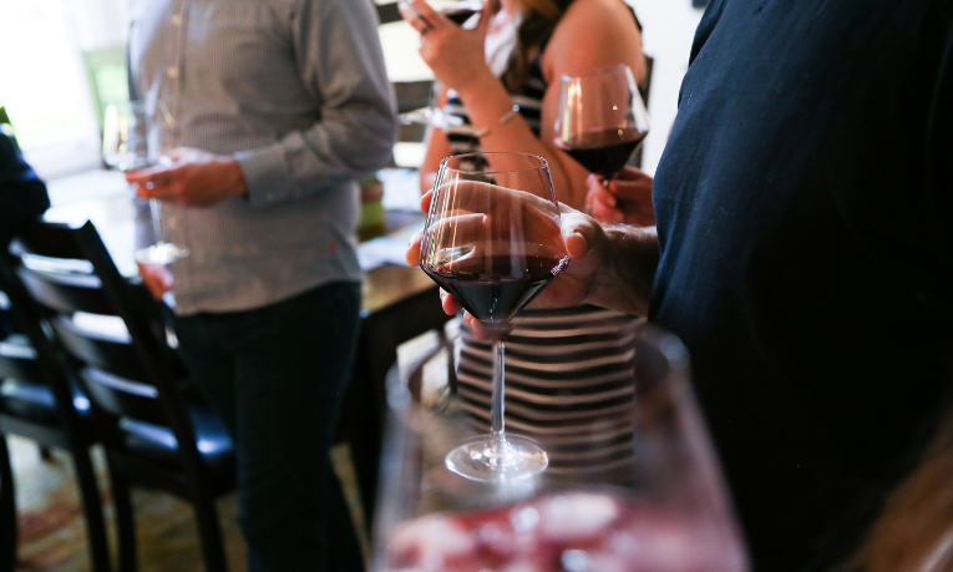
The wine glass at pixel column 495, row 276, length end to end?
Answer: 0.246 m
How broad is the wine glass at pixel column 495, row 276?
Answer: 0.104 m
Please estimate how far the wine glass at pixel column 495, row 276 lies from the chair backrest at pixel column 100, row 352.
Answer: 0.927 m
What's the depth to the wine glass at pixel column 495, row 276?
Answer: 0.808 m
